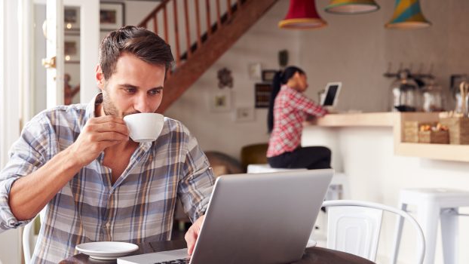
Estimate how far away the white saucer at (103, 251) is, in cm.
136.4
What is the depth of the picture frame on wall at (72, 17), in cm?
393.2
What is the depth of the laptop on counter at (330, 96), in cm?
525.8
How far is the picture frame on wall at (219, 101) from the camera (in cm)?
796.5
